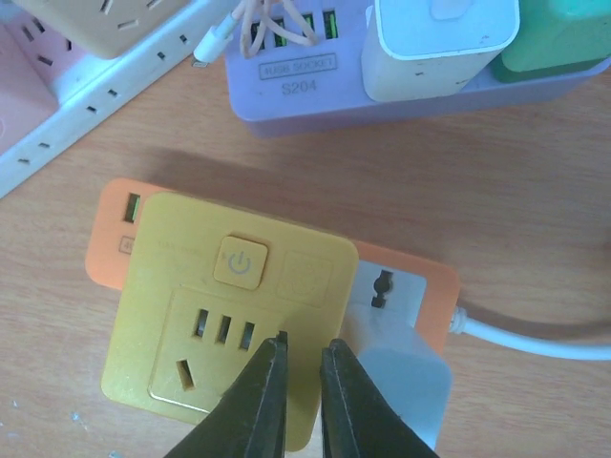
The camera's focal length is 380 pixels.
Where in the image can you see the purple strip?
<325, 105>

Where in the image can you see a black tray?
This image doesn't seem to have a black tray in it.

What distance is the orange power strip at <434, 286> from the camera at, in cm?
About 15.4 centimetres.

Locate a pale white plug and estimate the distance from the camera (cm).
<396, 382>, 10.3 centimetres

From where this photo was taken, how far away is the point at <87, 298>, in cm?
About 19.4 centimetres.

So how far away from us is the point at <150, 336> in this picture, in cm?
About 9.7 centimetres.

